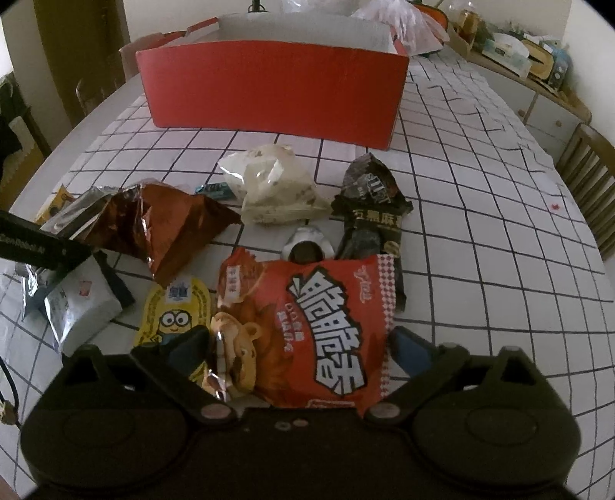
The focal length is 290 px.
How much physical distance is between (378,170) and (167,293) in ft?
0.545

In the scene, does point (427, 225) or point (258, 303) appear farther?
point (427, 225)

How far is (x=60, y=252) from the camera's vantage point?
148 mm

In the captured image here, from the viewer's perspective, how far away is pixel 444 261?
201 mm

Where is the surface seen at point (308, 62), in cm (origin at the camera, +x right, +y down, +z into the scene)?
(0.5, -17.1, 20.2)

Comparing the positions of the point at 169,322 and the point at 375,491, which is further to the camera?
the point at 169,322

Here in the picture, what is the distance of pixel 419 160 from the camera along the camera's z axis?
0.270m

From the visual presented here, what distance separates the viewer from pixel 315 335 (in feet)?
0.434

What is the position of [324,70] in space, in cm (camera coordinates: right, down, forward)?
(1.9, -16.5, 20.8)

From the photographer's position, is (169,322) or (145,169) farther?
(145,169)

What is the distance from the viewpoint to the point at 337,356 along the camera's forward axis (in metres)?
0.124

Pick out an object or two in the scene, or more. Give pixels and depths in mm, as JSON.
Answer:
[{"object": "white wrapper", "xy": [269, 189], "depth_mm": 184}, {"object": "red cardboard box", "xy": [269, 92], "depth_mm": 238}, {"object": "yellow minion pouch", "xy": [173, 312], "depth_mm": 161}]

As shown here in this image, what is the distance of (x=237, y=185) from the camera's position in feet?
0.667

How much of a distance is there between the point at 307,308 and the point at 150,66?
0.293m

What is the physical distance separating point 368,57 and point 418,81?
30.2 cm

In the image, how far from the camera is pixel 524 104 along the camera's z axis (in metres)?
0.607

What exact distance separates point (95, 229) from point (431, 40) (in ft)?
2.125

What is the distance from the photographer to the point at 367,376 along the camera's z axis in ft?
0.382
